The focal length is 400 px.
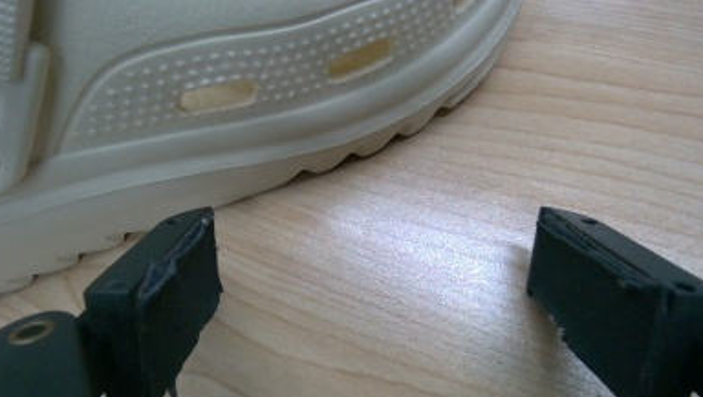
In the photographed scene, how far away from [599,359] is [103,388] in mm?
85

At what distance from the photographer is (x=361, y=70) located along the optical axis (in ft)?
0.338

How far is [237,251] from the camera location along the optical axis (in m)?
0.120

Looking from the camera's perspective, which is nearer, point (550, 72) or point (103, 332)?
point (103, 332)

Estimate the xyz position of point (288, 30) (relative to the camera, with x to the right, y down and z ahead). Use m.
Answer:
(-0.014, -0.037, 0.088)

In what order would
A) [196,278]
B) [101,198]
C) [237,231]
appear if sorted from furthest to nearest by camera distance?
1. [237,231]
2. [101,198]
3. [196,278]

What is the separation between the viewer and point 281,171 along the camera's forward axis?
0.117 metres

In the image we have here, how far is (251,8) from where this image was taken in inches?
3.26

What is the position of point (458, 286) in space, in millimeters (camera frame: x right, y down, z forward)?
(29, 24, 107)

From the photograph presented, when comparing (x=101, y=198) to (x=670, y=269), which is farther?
(x=101, y=198)

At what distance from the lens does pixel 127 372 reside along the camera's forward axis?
6.3 cm

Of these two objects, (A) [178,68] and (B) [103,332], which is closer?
(B) [103,332]

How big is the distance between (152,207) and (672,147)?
0.490ft

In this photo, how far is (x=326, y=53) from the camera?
9.5 cm

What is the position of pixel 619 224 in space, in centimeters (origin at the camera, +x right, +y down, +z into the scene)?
(7.2, 0.7, 10.8)

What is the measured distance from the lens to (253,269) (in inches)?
4.59

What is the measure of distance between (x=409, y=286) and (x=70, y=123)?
0.091 metres

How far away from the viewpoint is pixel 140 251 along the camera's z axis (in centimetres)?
7.3

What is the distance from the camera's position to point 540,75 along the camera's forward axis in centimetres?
13.2

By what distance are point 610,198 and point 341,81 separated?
3.17 inches

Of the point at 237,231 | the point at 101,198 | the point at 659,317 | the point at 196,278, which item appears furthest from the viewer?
the point at 237,231

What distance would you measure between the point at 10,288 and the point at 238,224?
0.243ft
